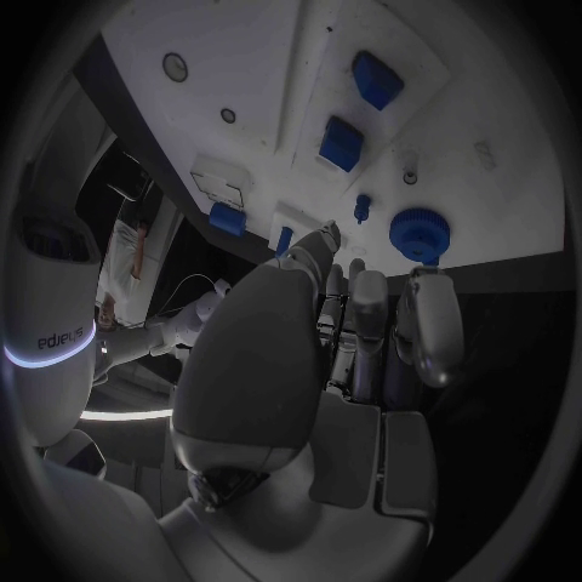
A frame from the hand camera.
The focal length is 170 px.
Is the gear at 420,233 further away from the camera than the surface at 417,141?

Yes

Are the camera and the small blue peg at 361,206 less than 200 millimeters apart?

Yes

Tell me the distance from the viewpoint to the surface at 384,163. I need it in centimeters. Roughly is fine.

10 centimeters.

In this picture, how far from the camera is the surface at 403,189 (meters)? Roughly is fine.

The surface at 403,189 sits about 0.11 meters away.

